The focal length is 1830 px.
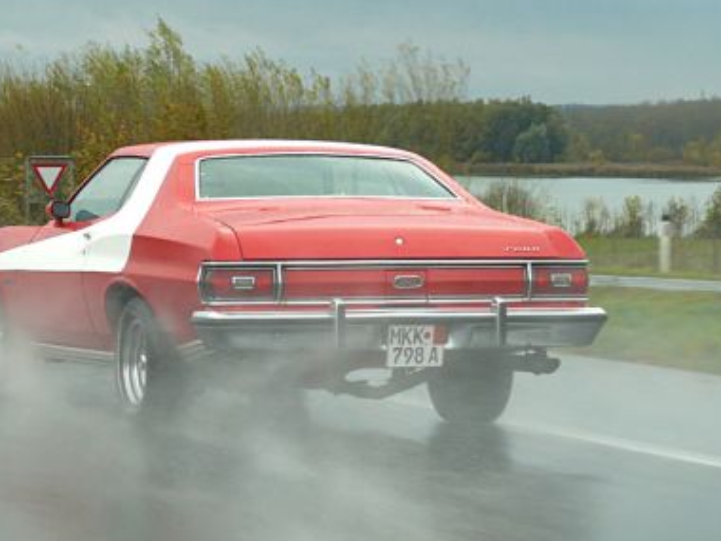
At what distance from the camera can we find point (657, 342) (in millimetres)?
16034

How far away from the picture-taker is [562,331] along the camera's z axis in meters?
9.54

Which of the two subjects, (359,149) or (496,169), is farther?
(496,169)

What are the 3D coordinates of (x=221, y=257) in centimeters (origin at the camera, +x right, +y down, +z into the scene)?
(-69, -7, 907)

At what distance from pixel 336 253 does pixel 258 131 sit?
29059 millimetres

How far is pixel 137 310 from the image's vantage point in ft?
32.8

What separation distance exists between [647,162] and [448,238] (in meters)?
42.3

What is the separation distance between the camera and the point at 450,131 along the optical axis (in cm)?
3165

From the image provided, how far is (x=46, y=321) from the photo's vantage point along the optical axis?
11401 mm

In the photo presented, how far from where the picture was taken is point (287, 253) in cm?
912

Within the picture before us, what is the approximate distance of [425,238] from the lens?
30.8 ft

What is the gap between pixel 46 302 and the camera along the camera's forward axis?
11.4 metres

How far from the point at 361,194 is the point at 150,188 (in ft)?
3.88

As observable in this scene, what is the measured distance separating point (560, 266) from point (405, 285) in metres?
0.92

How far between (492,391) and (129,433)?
2091mm

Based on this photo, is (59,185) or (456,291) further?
(59,185)

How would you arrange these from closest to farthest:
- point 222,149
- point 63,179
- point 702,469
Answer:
1. point 702,469
2. point 222,149
3. point 63,179

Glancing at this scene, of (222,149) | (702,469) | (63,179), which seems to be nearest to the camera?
(702,469)

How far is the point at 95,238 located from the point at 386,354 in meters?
2.23

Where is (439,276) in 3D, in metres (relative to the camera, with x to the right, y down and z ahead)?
(0.40, 0.03, 9.34)

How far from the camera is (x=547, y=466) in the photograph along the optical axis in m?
8.62

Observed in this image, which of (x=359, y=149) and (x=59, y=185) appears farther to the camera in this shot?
(x=59, y=185)

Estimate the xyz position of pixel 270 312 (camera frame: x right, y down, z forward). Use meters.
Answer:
(-0.45, 0.21, 9.05)
